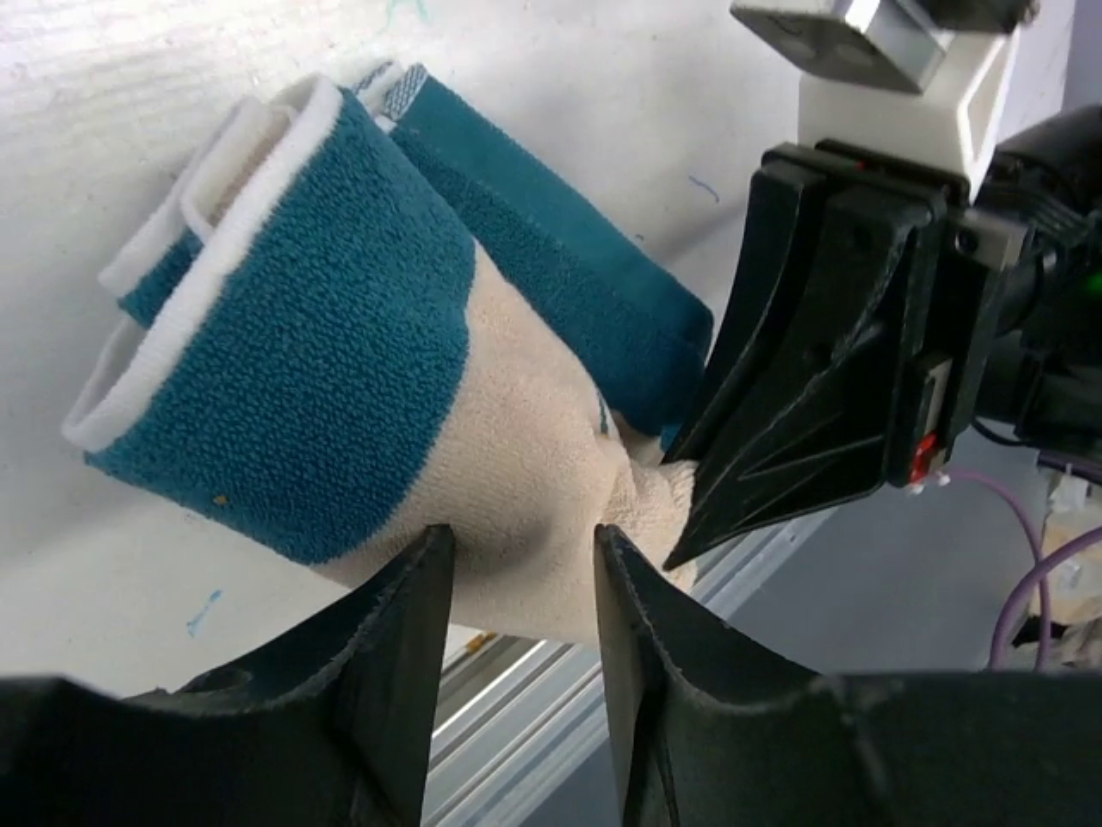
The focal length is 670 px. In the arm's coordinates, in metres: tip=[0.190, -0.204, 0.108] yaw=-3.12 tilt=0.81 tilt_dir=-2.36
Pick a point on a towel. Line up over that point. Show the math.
Towel: pixel (372, 297)
Spot straight below the gripper: (496, 511)
Error right in the image ≈ -0.026 m
Error up in the image ≈ 0.052 m
Image right, in the arm's axes = (cos(yaw), sin(yaw)) = (cos(-3.12), sin(-3.12)) = (-1.000, -0.022)
Image up, in the arm's axes = (-sin(yaw), cos(yaw)) = (0.022, -1.000)
Move = error right × image right + error up × image up = -0.026 × (-1.000, -0.022) + 0.052 × (0.022, -1.000) = (0.027, -0.051) m
Goal = tip + move = (0.190, -0.204) + (0.027, -0.051) = (0.217, -0.255) m
Length of the move = √(0.027² + (-0.051)²) = 0.058 m
Lined up to begin with (within 0.02 m)? 0.058 ≥ 0.02, so no
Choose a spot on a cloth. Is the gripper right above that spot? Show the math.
Cloth: pixel (637, 328)
Spot straight below the gripper: (496, 511)
Error right in the image ≈ 0.102 m
Error up in the image ≈ 0.023 m
Image right, in the arm's axes = (cos(yaw), sin(yaw)) = (cos(-3.12), sin(-3.12)) = (-1.000, -0.022)
Image up, in the arm's axes = (-sin(yaw), cos(yaw)) = (0.022, -1.000)
Move = error right × image right + error up × image up = 0.102 × (-1.000, -0.022) + 0.023 × (0.022, -1.000) = (-0.101, -0.025) m
Goal = tip + move = (0.190, -0.204) + (-0.101, -0.025) = (0.089, -0.229) m
Length of the move = √((-0.101)² + (-0.025)²) = 0.104 m
Lined up (within 0.02 m)? 0.104 ≥ 0.02, so no
